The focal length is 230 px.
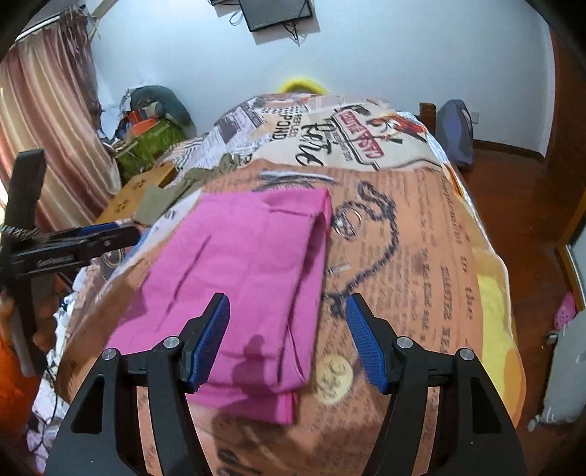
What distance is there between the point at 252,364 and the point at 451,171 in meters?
0.471

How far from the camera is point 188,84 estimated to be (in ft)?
4.234

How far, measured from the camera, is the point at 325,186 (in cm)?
32.9

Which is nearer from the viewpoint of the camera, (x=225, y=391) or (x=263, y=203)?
(x=225, y=391)

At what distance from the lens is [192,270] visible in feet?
0.665

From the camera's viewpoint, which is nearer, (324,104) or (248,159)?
(248,159)

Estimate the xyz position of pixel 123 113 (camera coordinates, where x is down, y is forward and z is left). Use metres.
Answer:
(-1.099, 1.307, 1.381)

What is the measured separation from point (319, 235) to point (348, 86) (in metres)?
1.411

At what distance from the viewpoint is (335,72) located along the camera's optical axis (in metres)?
1.110

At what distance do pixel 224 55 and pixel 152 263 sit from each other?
1.580 meters

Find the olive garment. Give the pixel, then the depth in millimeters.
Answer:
[160, 197], 556 millimeters

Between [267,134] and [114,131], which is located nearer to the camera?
[267,134]

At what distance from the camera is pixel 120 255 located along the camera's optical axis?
0.414m

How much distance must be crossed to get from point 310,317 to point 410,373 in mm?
124

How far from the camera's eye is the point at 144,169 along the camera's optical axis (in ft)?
4.681

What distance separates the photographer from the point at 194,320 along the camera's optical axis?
3.49 inches

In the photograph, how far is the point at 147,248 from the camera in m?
0.290

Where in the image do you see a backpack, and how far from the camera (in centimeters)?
(454, 128), 95.3 centimeters

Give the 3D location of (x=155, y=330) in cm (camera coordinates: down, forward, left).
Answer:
(7.3, 15.6, 10.9)

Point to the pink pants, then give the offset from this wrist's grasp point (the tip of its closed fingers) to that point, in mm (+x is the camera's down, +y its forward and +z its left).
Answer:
(238, 264), offset (-17, 75, 45)
